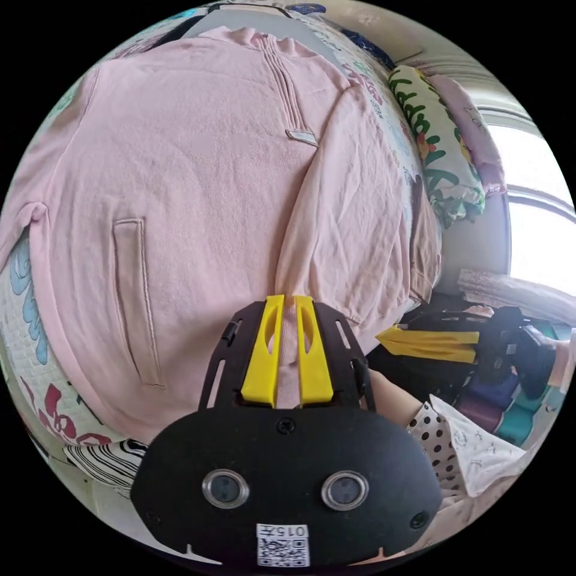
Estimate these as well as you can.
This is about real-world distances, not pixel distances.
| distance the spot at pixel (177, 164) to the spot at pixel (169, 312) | 14.9 centimeters |
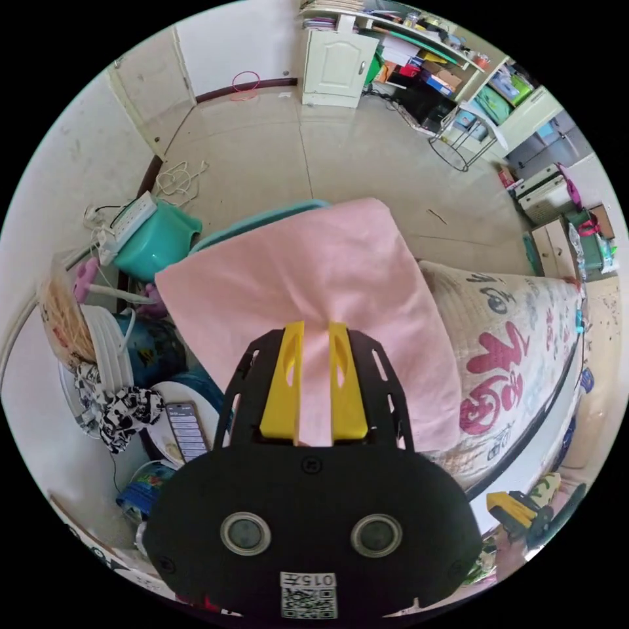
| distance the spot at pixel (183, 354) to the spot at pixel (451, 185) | 212.7 centimeters |
